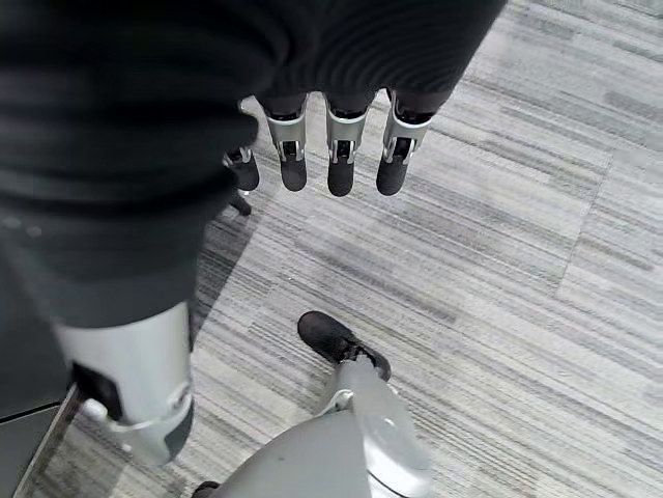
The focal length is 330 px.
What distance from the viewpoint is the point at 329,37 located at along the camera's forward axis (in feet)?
0.224

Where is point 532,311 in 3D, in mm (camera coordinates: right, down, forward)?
(364, 78, 551)

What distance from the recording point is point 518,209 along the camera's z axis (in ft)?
1.921

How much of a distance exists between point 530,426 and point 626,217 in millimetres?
390

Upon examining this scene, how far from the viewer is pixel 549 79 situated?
0.622 metres

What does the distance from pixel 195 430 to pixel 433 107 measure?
644 millimetres

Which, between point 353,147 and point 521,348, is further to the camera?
point 521,348

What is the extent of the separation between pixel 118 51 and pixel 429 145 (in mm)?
664

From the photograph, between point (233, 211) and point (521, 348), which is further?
point (233, 211)

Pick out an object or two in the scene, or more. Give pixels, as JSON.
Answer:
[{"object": "grey striped floor", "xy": [517, 260]}]

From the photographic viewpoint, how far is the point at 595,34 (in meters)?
0.627

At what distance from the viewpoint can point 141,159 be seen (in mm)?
54

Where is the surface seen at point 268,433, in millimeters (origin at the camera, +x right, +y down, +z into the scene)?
(-82, 292, 571)

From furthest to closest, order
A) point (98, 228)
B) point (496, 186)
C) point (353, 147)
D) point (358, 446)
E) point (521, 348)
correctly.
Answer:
point (496, 186) → point (521, 348) → point (358, 446) → point (353, 147) → point (98, 228)

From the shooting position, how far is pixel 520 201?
1.927 ft

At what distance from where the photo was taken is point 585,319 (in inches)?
21.25

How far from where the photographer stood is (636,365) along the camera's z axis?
519 mm

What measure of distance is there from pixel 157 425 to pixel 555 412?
0.636m
